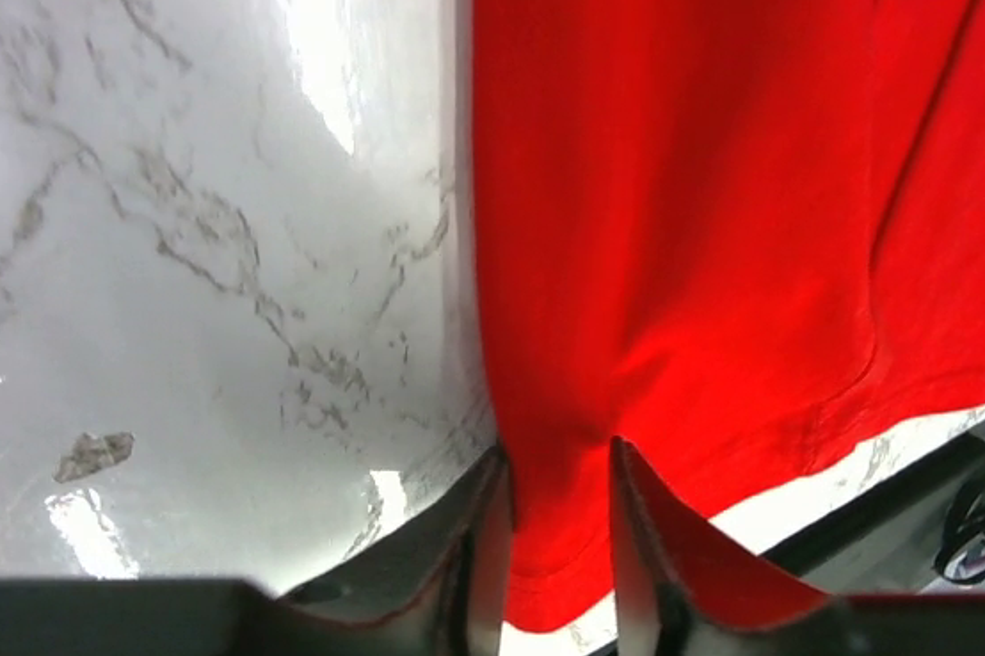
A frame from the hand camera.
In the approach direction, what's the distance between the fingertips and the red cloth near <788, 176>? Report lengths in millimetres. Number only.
40

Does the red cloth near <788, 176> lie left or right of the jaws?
right

